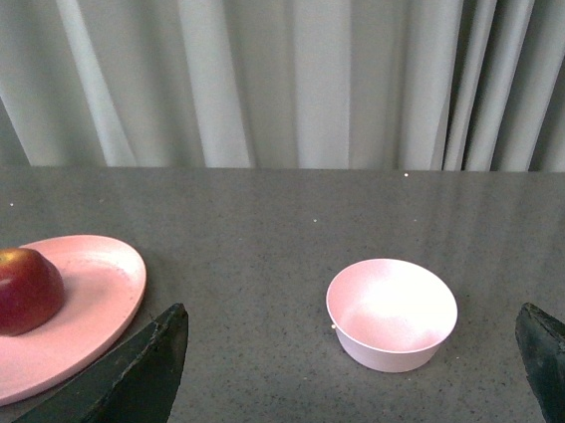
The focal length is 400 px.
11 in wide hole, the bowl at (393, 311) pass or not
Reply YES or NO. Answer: YES.
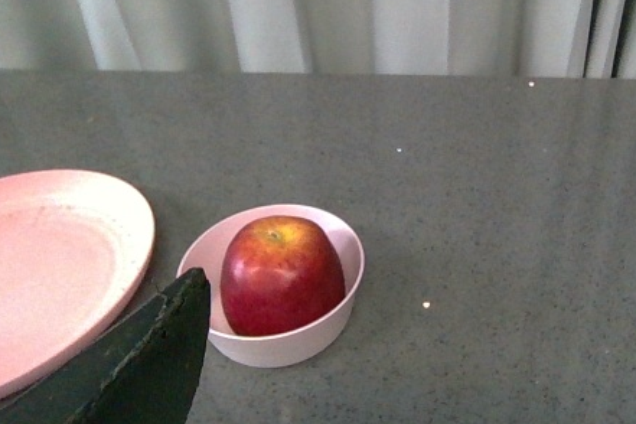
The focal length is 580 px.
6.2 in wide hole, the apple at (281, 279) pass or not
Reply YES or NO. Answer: YES.
